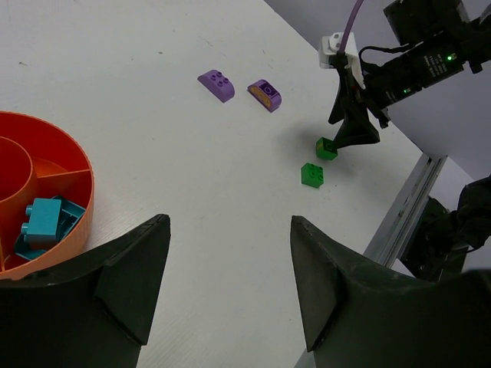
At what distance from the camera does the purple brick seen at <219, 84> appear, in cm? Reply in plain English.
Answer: From where the picture was taken, the purple brick seen at <219, 84> is about 50.9 cm away.
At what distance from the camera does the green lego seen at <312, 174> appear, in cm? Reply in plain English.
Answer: From where the picture was taken, the green lego seen at <312, 174> is about 49.6 cm away.
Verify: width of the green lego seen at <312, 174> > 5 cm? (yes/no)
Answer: No.
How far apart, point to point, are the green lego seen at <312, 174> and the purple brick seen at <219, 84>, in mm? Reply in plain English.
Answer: The direct distance between the green lego seen at <312, 174> and the purple brick seen at <219, 84> works out to 218 mm.
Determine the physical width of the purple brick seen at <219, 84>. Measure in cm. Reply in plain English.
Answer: From the image, the width of the purple brick seen at <219, 84> is estimated at 3.6 cm.
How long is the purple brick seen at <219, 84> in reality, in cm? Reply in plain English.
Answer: The estimated length of the purple brick seen at <219, 84> is 6.1 cm.
